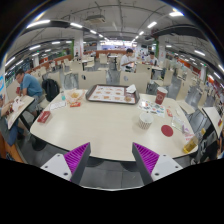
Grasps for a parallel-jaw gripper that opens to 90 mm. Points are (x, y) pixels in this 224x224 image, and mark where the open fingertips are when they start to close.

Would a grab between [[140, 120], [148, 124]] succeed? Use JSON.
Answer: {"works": false, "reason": "too_narrow"}

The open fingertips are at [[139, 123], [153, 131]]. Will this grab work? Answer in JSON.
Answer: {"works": false, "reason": "finger_hits_object"}

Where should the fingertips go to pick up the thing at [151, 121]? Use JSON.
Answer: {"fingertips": [[138, 119], [152, 124]]}

